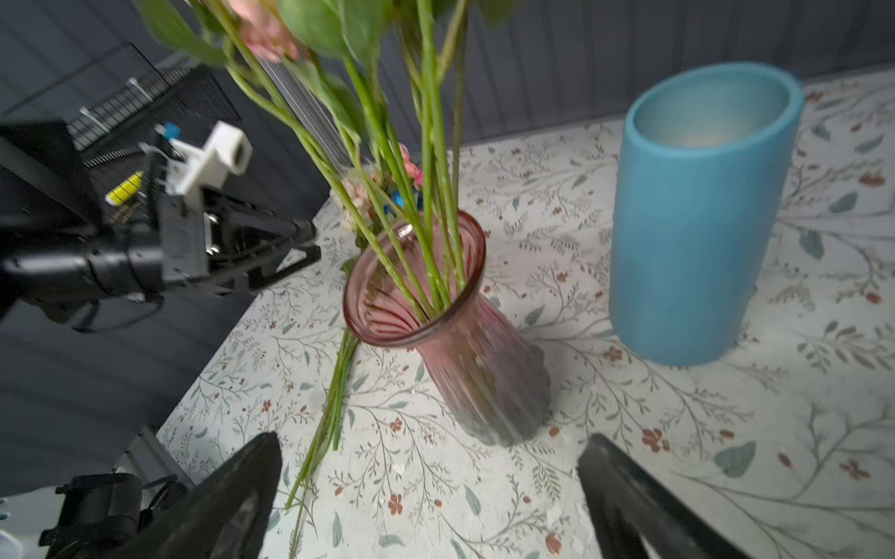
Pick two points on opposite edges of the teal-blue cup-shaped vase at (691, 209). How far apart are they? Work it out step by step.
Physical size ≈ 21.4 cm
Edge pixels: (657, 362), (725, 63)
Size in the image = √((725 − 657)² + (362 − 63)²) = 307 px
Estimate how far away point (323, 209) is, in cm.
83.5
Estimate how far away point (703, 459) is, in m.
0.246
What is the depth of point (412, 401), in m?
0.387
